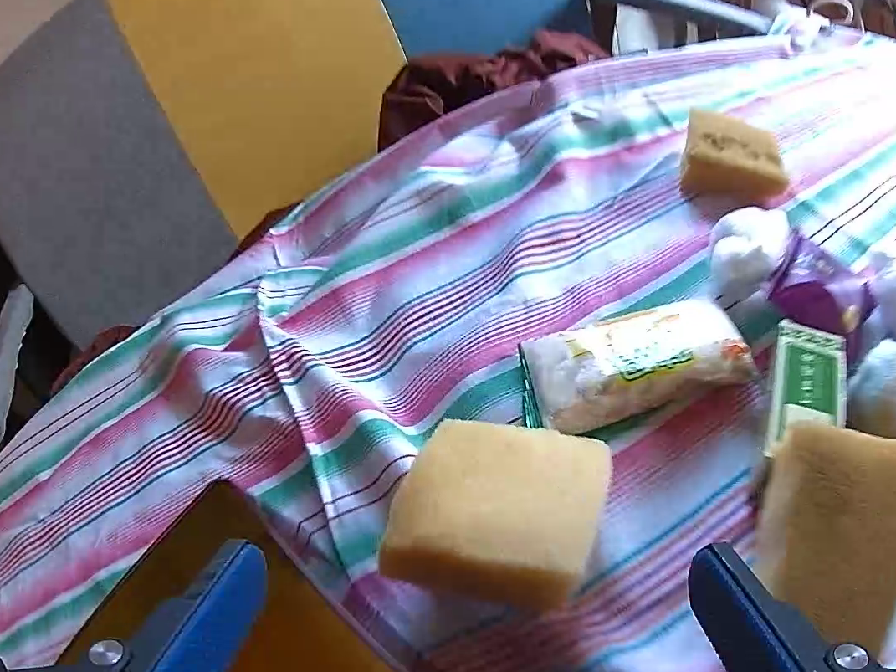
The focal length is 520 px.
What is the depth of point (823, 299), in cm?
19.7
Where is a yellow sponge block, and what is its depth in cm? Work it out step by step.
Position in the image: (494, 515)
Edges: (398, 487), (596, 532)
Span in the image = √((596 − 398)² + (532 − 487)²) = 203 px
Real span ≈ 6.7 cm
Depth = focal length × real span ÷ span in the image = 520 × 6.7 ÷ 203 = 17.2 cm
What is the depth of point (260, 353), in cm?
27.6
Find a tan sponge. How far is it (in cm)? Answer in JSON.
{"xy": [847, 500], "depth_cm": 11.3}
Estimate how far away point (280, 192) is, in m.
0.754
